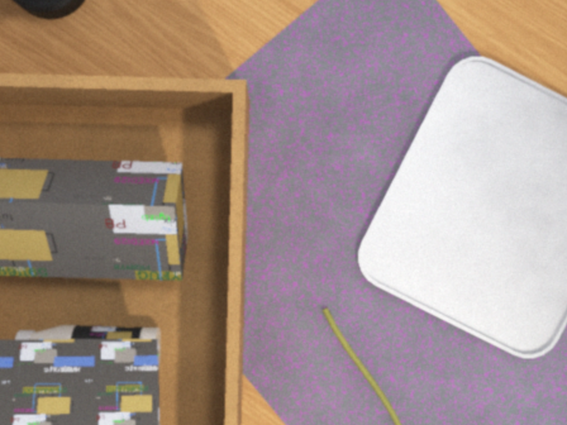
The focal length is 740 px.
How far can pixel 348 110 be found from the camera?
733 mm

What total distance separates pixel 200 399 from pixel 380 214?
0.845 feet

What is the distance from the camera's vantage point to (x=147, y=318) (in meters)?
0.729

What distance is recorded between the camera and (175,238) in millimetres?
648

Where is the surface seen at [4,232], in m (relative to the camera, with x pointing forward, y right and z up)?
(0.644, -0.246, -0.017)

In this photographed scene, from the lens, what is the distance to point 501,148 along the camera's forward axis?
2.407 ft

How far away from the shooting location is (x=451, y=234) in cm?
73.3

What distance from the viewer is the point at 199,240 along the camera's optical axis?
0.729 metres

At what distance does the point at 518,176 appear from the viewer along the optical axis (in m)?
0.734

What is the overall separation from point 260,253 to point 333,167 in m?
0.112

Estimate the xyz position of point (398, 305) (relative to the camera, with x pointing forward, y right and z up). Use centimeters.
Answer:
(73.6, 11.5, -9.3)

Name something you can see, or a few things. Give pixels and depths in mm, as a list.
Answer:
- box [82,218]: 632 mm

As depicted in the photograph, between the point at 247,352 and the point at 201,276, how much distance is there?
8.9 cm

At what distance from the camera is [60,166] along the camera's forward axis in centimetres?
65.6
